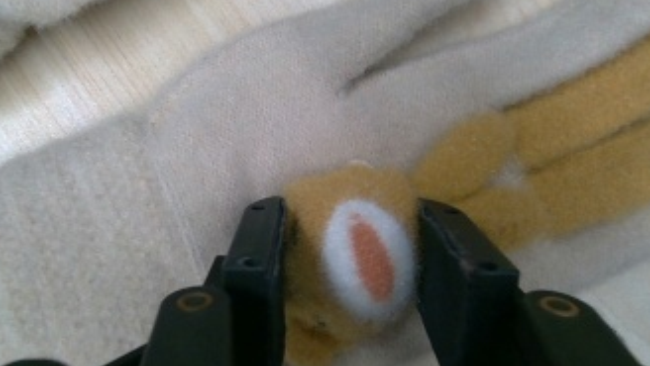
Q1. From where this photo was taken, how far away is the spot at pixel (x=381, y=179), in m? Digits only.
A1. 0.089

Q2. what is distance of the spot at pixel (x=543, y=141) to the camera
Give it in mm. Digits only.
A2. 114

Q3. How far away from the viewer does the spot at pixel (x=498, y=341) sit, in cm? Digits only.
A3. 7.0

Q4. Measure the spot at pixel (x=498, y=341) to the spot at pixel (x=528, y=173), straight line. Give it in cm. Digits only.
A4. 5.9

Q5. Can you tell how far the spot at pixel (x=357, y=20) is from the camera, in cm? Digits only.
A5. 12.3

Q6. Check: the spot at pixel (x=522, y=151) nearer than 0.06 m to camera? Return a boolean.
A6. False

